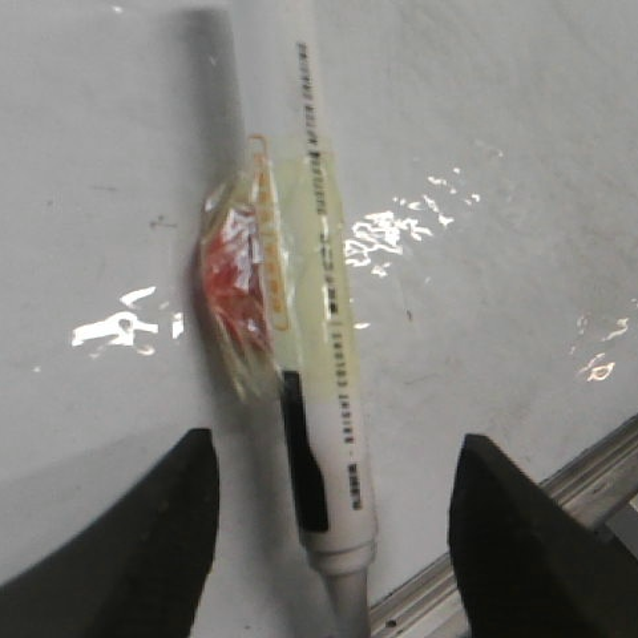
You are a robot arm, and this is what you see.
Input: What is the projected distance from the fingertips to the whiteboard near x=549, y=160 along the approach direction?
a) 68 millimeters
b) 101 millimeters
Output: b) 101 millimeters
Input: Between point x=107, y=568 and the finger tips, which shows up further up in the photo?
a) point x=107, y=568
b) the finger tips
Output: b) the finger tips
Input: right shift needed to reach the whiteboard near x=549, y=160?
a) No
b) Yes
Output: b) Yes
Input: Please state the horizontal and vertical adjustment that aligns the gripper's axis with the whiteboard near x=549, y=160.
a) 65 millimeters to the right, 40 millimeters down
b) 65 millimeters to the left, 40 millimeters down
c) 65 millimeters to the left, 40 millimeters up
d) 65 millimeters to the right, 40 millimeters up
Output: d) 65 millimeters to the right, 40 millimeters up
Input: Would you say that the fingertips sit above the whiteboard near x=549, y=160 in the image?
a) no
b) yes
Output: a) no
